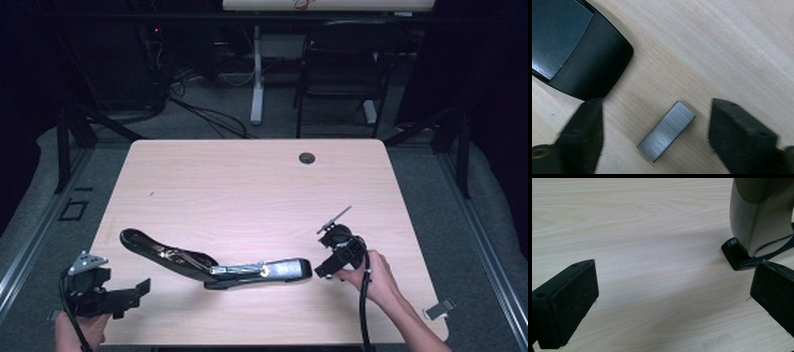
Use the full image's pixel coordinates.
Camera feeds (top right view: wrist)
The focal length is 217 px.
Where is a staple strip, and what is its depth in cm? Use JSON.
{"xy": [666, 130], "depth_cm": 12.1}
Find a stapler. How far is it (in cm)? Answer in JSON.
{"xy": [542, 37], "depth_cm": 11.5}
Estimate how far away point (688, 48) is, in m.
0.123
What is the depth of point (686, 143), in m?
0.124
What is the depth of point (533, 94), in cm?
13.6
